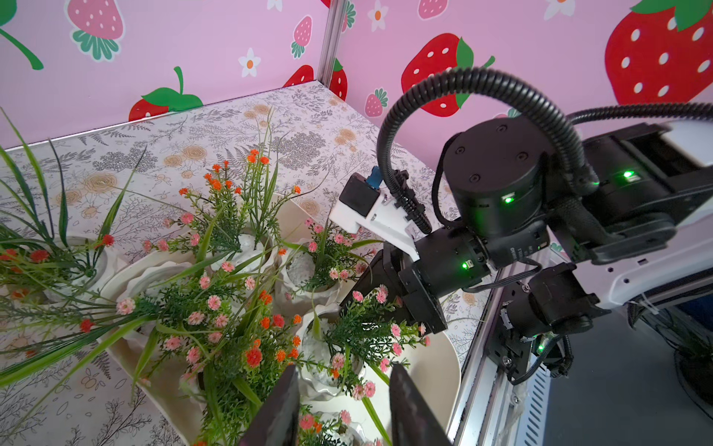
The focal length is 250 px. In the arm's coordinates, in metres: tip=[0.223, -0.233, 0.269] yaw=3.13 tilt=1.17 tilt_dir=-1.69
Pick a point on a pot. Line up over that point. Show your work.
Pot: pixel (315, 391)
Where the gripper would land: (290, 423)
Offset right in the image: about 0.009 m
Offset up in the image: about 0.015 m
Image right, in the arm's axes = (cos(yaw), sin(yaw)) = (cos(3.13), sin(3.13)) = (-1.000, 0.012)
Image up, in the arm's axes = (-sin(yaw), cos(yaw)) = (-0.012, -1.000)
Move = offset right * image right + offset up * image up = 0.009 * (-1.000, 0.012) + 0.015 * (-0.012, -1.000) = (-0.009, -0.015) m
New position = tip + move = (0.223, -0.233) + (-0.009, -0.015) = (0.214, -0.248) m
Distance to move = sqrt((-0.009)^2 + (-0.015)^2) = 0.017 m
Already lined up (within 0.02 m)? 0.017 < 0.02, so yes
